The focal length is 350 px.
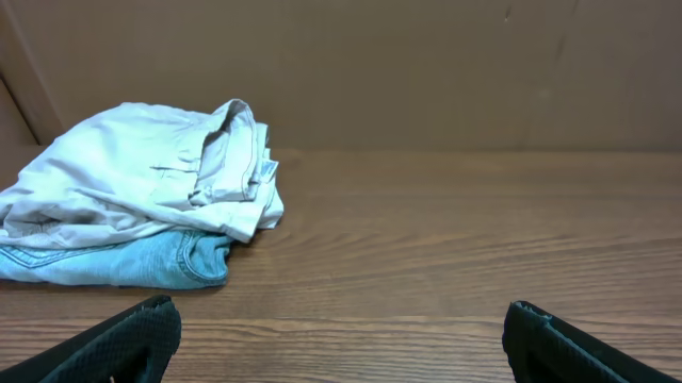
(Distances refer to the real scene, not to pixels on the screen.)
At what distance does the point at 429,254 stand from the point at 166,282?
10.27 inches

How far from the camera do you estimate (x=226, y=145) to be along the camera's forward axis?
0.438 meters

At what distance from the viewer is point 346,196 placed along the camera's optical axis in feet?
1.573

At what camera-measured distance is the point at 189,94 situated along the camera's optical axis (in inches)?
21.97

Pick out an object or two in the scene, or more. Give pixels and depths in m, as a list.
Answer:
- brown cardboard wall (426, 64): 0.540 m
- shorts (139, 177): 0.374 m

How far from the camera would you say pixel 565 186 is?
0.512 metres

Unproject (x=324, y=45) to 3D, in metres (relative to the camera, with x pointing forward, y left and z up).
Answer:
(0.518, 0.028, 0.222)

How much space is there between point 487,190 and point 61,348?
0.509 metres

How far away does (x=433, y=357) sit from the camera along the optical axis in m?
0.268

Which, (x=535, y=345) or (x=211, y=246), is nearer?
(x=535, y=345)

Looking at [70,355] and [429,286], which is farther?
[429,286]

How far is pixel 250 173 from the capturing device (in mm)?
398

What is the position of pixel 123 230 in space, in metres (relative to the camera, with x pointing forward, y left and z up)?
(0.319, 0.204, -0.035)

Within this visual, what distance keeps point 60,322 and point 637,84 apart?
83.6cm

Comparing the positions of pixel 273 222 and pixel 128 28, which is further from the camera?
pixel 128 28

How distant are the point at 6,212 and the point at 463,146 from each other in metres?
0.626

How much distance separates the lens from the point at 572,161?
592mm

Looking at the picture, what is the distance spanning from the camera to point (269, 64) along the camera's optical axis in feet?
1.750
